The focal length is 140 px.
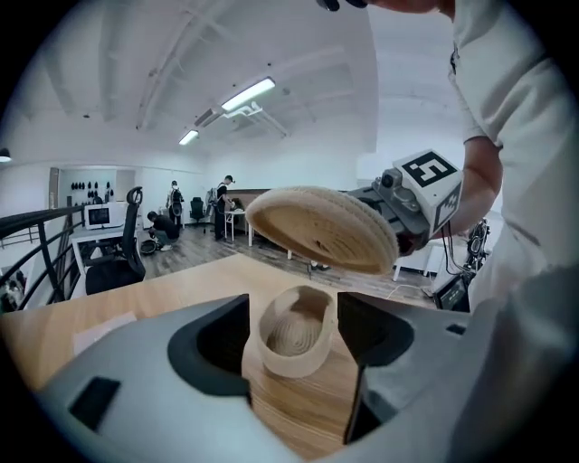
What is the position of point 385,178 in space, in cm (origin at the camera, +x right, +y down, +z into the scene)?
(11.9, -6.4, 14.8)

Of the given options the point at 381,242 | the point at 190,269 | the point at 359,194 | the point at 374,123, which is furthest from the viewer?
the point at 374,123

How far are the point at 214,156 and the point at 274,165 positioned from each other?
2.98 metres

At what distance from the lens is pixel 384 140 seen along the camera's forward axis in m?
2.00

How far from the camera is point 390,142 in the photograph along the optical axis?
1.96 m

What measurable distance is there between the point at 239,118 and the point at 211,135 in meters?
1.68

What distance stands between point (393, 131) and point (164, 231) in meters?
5.12

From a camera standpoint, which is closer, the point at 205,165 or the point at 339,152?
the point at 339,152

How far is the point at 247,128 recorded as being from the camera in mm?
3197

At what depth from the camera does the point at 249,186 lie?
382.7 centimetres

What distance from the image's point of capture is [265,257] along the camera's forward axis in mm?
2582

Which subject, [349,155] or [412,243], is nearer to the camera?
[412,243]

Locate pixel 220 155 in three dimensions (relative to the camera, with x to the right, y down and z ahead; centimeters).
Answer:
(-260.5, -267.6, 431.0)

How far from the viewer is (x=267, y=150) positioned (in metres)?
3.32

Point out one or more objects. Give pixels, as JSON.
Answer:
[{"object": "lid", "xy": [321, 230]}]

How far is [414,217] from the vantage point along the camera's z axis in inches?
4.93

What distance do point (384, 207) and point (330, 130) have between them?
322.0 cm

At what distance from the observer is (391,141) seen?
1.95 meters
